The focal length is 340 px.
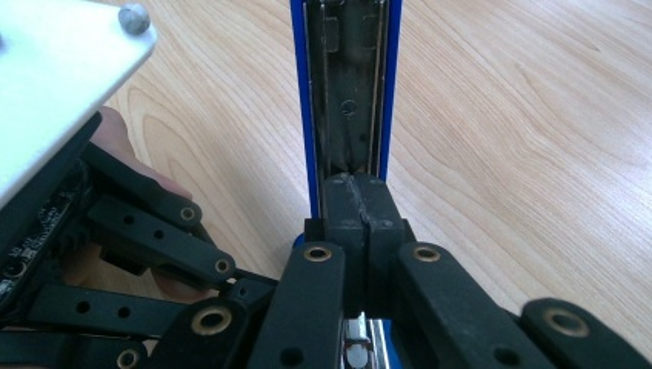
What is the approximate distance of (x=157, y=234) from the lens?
0.365 feet

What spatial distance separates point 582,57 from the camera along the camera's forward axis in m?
0.232

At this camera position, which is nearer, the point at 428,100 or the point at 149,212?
the point at 149,212

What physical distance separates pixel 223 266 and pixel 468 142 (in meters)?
0.157

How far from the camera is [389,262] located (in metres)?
0.076

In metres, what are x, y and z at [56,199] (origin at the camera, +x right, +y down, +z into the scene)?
(-0.074, 0.004, 0.091)

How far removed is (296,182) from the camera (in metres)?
0.190

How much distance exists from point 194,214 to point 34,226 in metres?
0.044

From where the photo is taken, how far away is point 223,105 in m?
0.216

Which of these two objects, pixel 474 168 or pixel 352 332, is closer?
pixel 352 332

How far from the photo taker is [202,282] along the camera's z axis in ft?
0.388

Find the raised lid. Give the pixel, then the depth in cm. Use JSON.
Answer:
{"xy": [349, 77], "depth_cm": 8.8}

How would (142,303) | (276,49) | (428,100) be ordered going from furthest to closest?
(276,49), (428,100), (142,303)

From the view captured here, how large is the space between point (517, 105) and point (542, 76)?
0.113 feet

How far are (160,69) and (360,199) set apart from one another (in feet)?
0.677

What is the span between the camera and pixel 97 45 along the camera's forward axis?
62mm

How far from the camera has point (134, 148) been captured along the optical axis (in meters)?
0.201

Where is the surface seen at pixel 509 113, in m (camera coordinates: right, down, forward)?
(0.117, -0.045, 0.211)
